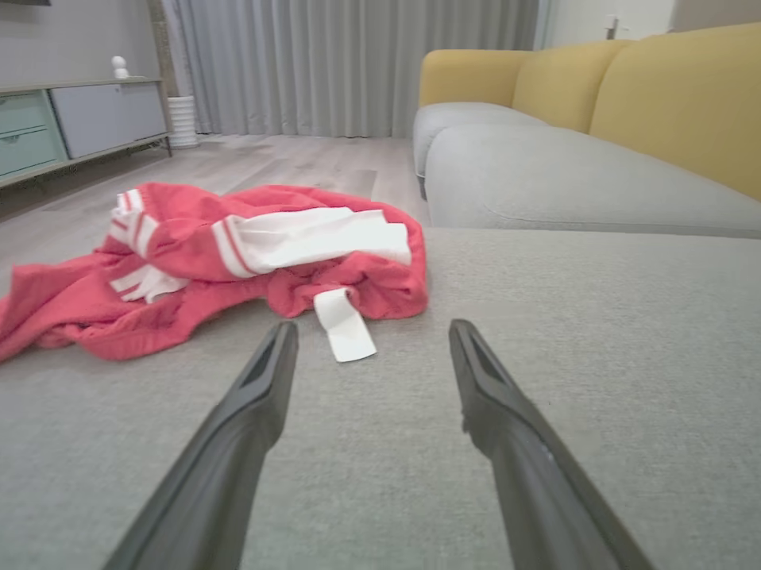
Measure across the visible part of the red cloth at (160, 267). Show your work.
Real size: about 29.6 cm
Edge pixels: (10, 290), (420, 228)
Size in the image = sqrt((420 - 10)^2 + (290 - 228)^2) = 415 px
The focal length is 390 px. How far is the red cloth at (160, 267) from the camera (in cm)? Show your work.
Depth = focal length * real size / size in the image = 390 * 29.6 / 415 = 27.8 cm
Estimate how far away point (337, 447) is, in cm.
19.4
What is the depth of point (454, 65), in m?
2.49
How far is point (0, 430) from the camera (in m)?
0.21
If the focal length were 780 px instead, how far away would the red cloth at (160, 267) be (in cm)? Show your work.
Depth = focal length * real size / size in the image = 780 * 29.6 / 415 = 55.6 cm
